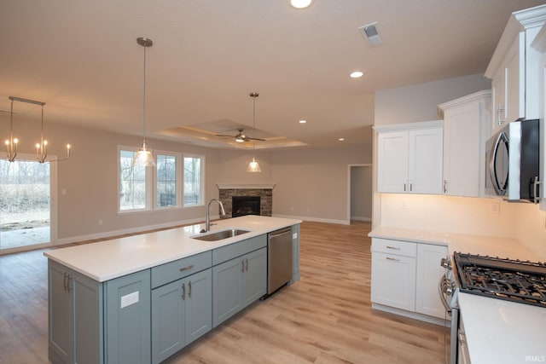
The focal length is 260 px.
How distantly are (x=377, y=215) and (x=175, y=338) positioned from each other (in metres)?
2.71

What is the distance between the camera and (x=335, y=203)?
8.70 metres

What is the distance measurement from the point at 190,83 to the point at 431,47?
2557mm

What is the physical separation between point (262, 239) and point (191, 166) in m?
6.12

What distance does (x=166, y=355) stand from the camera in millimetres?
1979

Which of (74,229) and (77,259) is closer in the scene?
(77,259)

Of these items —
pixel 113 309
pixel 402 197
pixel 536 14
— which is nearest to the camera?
pixel 536 14

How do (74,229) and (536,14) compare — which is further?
(74,229)

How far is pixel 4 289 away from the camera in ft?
11.4

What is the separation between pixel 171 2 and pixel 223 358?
8.89 ft

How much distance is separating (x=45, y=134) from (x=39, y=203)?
1.47 m

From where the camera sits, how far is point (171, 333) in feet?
6.60

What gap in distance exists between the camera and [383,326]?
2.63 m

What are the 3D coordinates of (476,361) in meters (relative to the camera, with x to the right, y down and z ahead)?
(0.70, 0.62, 0.88)

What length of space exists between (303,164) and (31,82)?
24.5 feet

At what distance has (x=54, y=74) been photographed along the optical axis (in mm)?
2893

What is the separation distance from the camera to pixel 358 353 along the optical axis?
2229 millimetres

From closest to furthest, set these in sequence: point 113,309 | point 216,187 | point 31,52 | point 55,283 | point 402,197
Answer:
point 113,309 < point 55,283 < point 31,52 < point 402,197 < point 216,187

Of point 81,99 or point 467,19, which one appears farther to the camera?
point 81,99

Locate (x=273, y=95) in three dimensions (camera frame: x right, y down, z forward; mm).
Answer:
(6, -1198, 3539)

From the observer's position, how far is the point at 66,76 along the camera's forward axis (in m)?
2.93

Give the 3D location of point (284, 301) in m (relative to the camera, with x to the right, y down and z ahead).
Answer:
(0.14, 1.48, 3.19)

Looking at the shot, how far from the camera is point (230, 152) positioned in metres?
9.36
